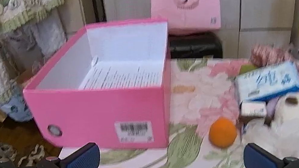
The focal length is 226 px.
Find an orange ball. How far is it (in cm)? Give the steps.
Location: (222, 132)
Endpoints: (216, 147), (229, 118)
Span in pixels = sqrt((229 - 216)^2 + (147 - 118)^2) = 32 px
Physical span: about 4.5 cm
Distance from the camera = focal length * physical span / span in pixels = 226 * 4.5 / 32 = 31.8 cm
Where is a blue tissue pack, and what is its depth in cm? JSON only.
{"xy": [269, 83], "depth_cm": 37.3}
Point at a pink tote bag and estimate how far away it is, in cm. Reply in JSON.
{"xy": [184, 3], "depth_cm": 93.5}
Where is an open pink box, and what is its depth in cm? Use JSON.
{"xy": [106, 99], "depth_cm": 26.3}
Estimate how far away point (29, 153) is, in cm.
109.8
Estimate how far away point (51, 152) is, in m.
1.145
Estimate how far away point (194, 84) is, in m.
0.456
